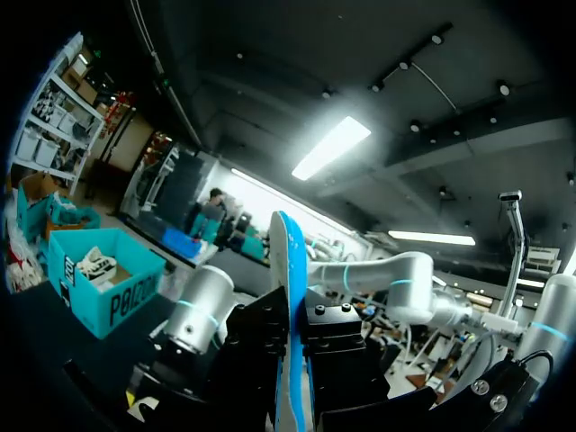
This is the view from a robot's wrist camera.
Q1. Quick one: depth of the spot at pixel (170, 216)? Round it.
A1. Approx. 1.9m.

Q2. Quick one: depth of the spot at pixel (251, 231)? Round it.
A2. Approx. 3.5m.

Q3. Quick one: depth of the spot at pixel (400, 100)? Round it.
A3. Approx. 1.5m.

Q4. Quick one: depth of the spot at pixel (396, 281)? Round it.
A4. Approx. 0.4m.

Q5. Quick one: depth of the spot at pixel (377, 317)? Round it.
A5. Approx. 1.9m.

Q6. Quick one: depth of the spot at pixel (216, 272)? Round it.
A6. Approx. 0.4m.

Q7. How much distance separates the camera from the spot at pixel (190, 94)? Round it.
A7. Approx. 2.7m.

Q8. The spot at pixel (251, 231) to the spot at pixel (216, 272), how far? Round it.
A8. Approx. 3.2m.

